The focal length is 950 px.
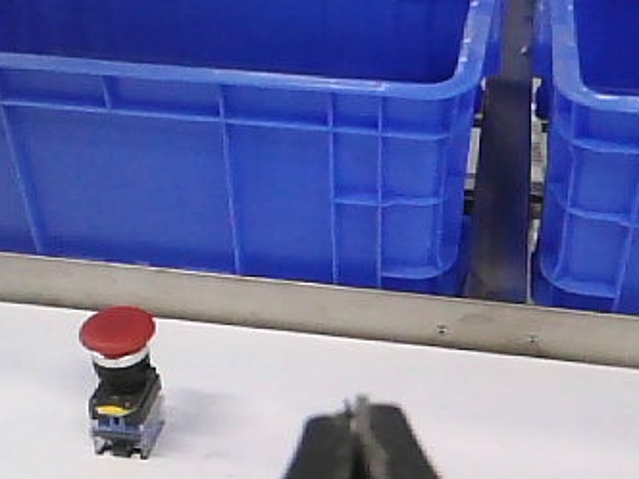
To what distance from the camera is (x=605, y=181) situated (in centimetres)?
52.4

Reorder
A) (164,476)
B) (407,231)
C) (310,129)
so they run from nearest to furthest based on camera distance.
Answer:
(164,476) → (310,129) → (407,231)

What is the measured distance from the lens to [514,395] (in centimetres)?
55.8

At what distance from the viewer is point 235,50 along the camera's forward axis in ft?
2.796

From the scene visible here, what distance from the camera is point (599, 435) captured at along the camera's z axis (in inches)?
20.77

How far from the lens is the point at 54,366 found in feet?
1.925

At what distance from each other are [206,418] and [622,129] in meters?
0.279

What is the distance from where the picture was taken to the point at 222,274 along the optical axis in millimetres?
618

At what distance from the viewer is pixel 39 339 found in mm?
611

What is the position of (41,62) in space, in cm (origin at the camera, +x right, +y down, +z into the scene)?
(-16.0, -10.2, 55.0)

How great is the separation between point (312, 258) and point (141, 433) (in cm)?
15.8

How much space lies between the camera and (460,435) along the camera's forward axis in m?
0.529

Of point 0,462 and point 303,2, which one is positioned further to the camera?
point 303,2

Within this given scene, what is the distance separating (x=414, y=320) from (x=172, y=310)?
16.2 centimetres

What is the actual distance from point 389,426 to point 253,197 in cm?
47.5

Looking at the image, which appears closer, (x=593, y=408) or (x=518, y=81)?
(x=593, y=408)

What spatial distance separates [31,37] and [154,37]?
0.108 metres

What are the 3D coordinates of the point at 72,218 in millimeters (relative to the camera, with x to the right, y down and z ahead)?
(-161, -14, 621)

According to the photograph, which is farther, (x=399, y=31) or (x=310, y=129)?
(x=399, y=31)

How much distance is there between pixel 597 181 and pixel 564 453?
150mm

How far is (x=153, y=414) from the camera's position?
517mm

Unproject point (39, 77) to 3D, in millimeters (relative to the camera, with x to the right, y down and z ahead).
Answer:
(-162, -94, 553)

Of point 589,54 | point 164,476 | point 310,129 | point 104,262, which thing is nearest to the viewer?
point 164,476
